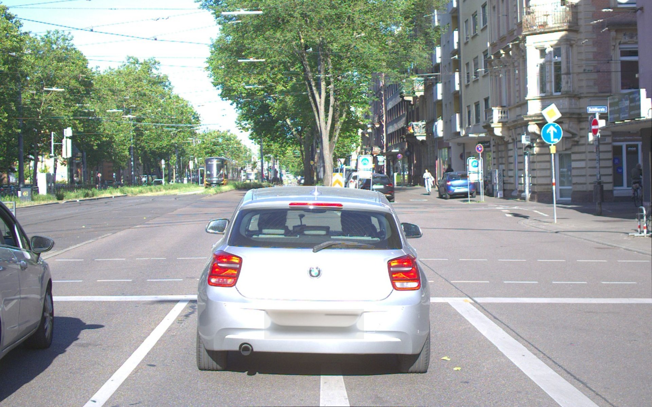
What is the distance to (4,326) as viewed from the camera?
7.72 meters

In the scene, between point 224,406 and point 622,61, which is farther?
point 622,61

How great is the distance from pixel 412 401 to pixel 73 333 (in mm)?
4271

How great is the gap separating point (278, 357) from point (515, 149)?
55332mm

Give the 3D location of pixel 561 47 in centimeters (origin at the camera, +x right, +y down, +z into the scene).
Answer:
(1067, -677, 5230)

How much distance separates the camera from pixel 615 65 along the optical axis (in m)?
52.0

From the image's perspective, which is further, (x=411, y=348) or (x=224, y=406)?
(x=411, y=348)

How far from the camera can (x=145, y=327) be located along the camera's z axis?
11.4 m

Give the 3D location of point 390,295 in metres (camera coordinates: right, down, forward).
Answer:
(0.47, 0.68, 8.30)

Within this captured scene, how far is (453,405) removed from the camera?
7843 mm

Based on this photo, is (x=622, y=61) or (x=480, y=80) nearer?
(x=622, y=61)

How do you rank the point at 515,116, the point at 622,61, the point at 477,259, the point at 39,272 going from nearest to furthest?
the point at 39,272 → the point at 477,259 → the point at 622,61 → the point at 515,116

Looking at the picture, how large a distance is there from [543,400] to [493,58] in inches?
2476

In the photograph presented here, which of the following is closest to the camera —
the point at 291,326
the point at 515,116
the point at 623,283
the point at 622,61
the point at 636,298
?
the point at 291,326

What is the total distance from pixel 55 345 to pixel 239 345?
2385mm

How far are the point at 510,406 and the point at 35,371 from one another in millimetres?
3632

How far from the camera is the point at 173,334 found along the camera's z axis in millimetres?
11012

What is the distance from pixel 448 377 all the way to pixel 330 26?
198 feet

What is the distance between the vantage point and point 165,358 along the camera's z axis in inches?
380

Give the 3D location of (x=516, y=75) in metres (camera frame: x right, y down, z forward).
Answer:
(10.36, -6.62, 62.65)

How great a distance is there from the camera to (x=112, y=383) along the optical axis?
8474mm

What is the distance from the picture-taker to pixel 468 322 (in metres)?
12.1

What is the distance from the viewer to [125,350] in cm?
991
